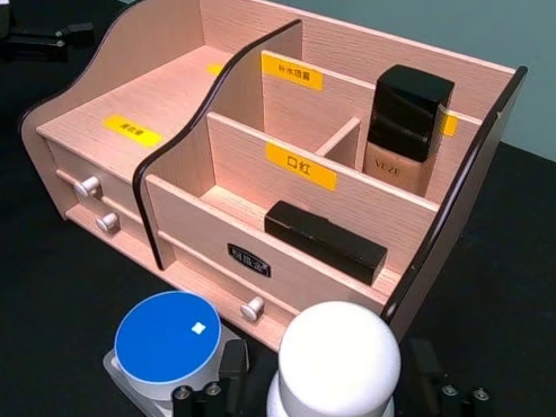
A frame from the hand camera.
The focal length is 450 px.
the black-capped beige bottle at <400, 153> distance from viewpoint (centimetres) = 25.3
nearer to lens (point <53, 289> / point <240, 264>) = point <240, 264>
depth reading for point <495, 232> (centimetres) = 35.4
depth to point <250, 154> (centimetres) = 28.6
